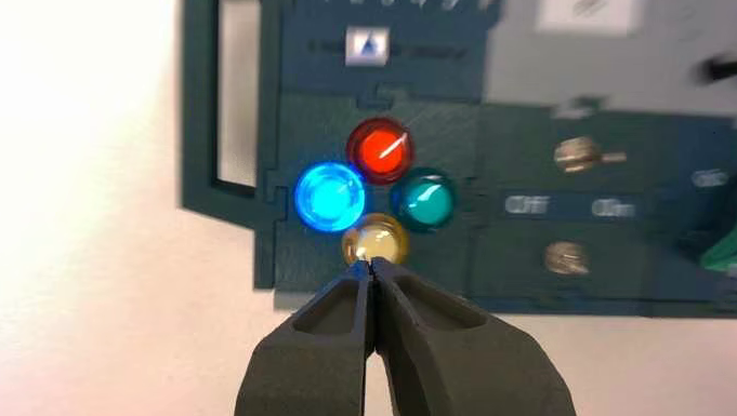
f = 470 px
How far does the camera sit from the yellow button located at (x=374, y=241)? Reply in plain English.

From where the picture was taken, the yellow button located at (x=374, y=241) is about 0.233 meters away.

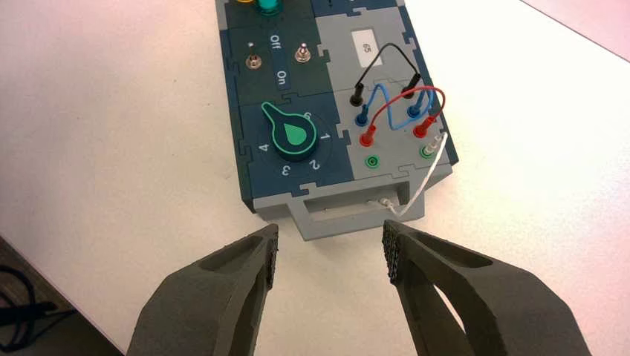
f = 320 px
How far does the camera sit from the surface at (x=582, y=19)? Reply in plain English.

From where the picture was taken, the surface at (x=582, y=19) is about 0.476 meters away.

